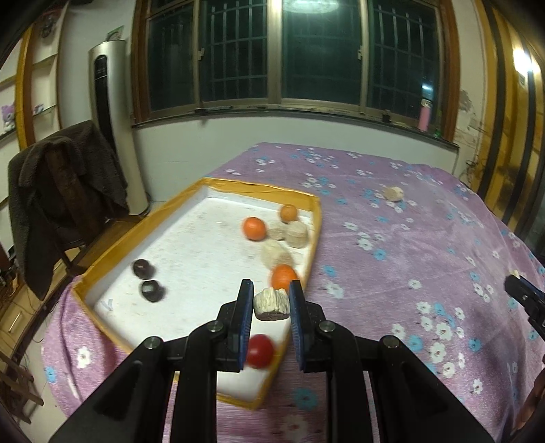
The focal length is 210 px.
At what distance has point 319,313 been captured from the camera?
88 millimetres

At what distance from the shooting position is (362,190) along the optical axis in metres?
0.456

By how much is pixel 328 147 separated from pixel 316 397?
1399 millimetres

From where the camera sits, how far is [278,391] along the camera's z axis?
0.132 metres

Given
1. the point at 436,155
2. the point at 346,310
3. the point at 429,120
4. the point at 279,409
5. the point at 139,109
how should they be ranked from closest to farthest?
the point at 279,409
the point at 346,310
the point at 429,120
the point at 436,155
the point at 139,109

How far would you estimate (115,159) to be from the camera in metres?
0.783

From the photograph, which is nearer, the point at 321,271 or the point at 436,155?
the point at 321,271

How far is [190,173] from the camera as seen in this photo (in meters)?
1.690

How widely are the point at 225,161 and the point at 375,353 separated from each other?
1.631 metres

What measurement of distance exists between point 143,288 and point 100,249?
2.438 ft

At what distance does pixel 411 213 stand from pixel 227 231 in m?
0.367

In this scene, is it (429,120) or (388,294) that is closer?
(388,294)

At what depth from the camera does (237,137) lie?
143.6 centimetres

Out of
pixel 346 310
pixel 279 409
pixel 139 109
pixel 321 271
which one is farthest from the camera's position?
pixel 139 109

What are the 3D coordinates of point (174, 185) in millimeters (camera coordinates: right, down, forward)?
(-911, -343, 1806)

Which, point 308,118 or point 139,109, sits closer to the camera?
point 308,118

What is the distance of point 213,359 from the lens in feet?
0.201

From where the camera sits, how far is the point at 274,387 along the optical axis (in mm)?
135

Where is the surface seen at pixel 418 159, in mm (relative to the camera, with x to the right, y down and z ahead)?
(1001, -437, 1161)

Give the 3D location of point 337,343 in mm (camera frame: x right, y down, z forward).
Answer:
(24, 45, 66)

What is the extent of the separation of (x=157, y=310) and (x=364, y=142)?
1.415 meters

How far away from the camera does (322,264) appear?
263 mm

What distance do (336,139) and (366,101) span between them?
0.363m
